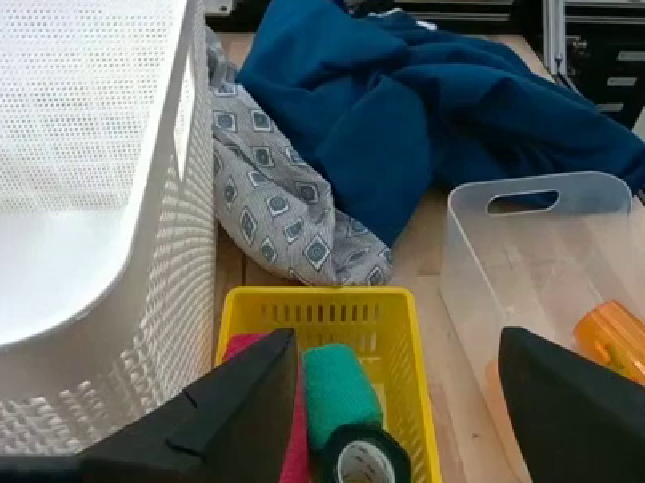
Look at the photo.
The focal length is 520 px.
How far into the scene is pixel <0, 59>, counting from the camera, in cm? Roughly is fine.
34
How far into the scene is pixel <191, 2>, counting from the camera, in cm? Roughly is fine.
23
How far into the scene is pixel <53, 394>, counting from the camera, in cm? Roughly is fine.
11
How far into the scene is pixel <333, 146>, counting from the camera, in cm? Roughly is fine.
38
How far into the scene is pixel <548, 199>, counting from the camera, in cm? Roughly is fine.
45
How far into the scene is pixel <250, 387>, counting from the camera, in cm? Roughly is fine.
8
